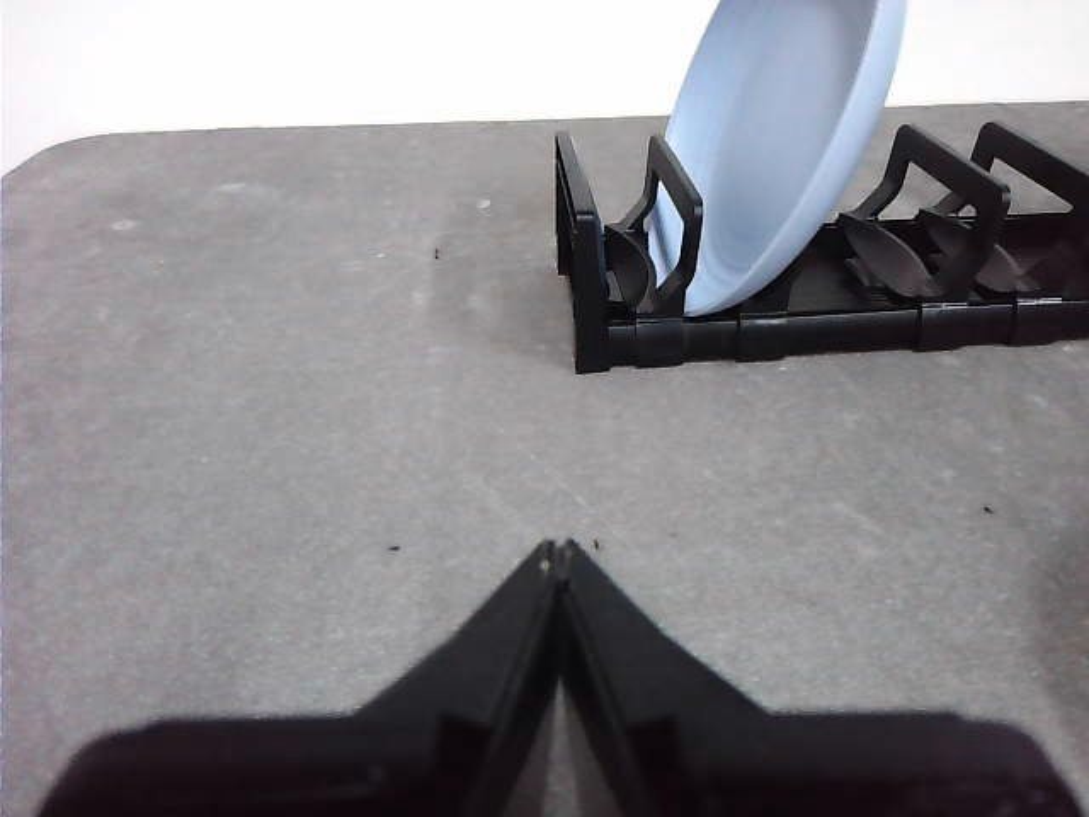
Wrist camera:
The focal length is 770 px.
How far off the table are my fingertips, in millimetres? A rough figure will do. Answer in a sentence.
The drop is 110 mm.
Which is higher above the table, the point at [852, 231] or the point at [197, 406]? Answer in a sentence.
The point at [852, 231] is higher.
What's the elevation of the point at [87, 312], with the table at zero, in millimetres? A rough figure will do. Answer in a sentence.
Its height is 0 mm.
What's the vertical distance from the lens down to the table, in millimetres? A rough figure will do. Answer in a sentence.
It's 208 mm up.
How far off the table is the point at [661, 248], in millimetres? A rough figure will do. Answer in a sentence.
Its height is 27 mm.
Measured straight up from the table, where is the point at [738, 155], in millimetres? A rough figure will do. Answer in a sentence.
It's 70 mm up.
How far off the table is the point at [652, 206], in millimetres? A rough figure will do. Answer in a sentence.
It's 39 mm up.
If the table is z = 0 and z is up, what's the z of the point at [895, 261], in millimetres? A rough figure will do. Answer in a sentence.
Its height is 23 mm.
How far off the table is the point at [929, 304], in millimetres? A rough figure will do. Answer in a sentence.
Its height is 23 mm.
